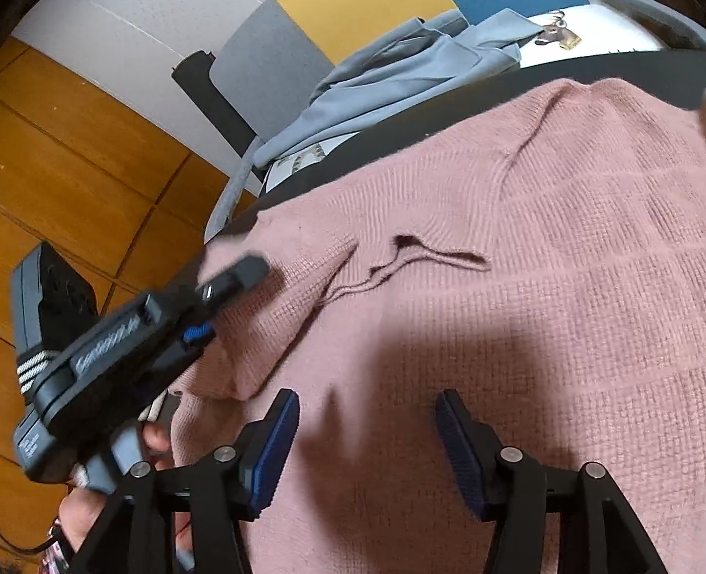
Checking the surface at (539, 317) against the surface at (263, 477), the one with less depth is the surface at (263, 477).
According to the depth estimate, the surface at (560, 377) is 9.6 cm from the camera.
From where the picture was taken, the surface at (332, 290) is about 19.5 cm away.
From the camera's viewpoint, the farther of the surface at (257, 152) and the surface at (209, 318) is the surface at (257, 152).
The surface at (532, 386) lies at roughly 10.2 cm from the camera.
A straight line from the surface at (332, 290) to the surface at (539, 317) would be 12.5 cm long.
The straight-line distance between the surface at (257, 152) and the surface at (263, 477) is 94.3 cm.
